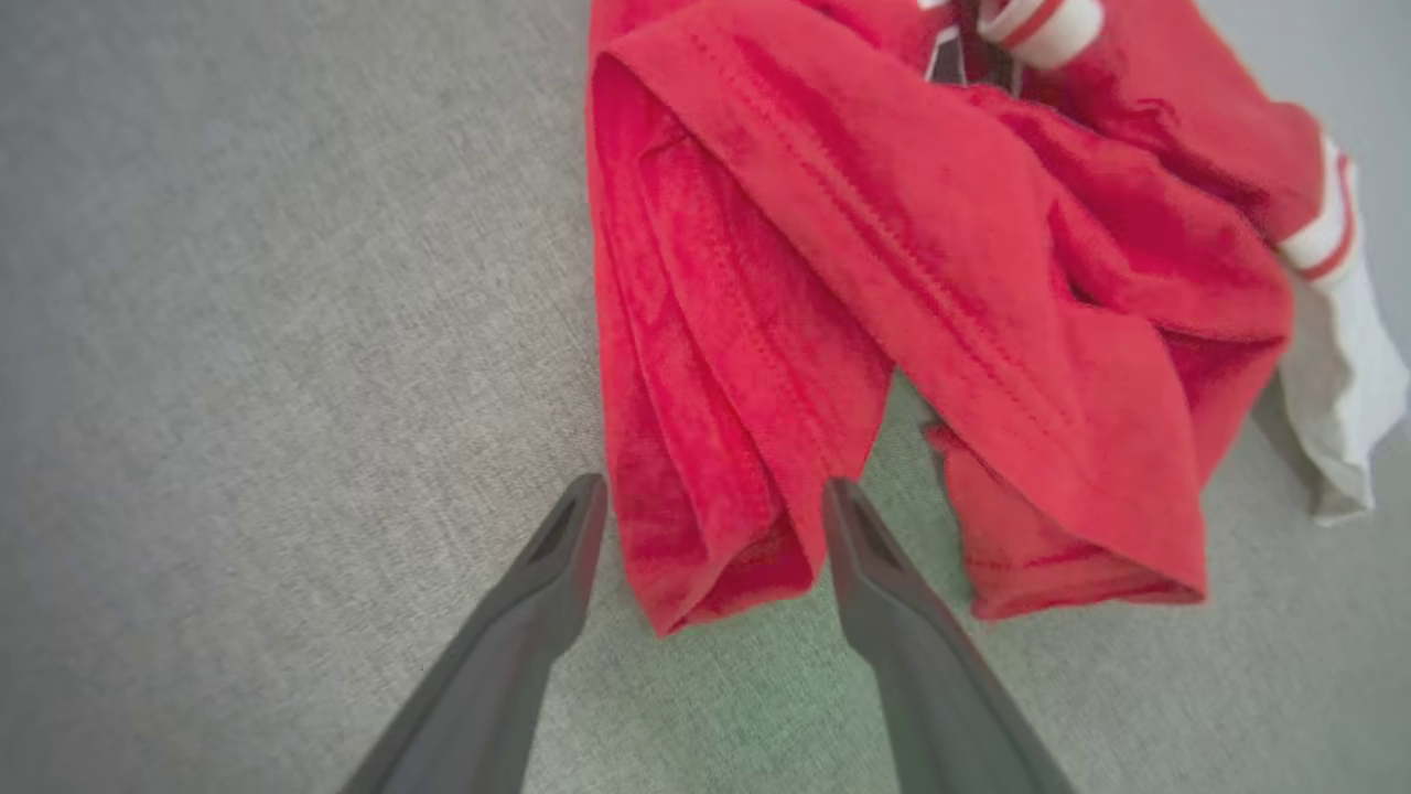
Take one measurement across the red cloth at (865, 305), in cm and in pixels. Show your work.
Real size ≈ 14.5 cm
Edges: (599, 318), (1284, 285)
Size in pixels = √((1284 − 599)² + (318 − 285)²) = 686 px
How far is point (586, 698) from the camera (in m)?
0.13
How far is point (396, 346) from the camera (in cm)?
12.3
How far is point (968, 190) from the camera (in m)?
0.10
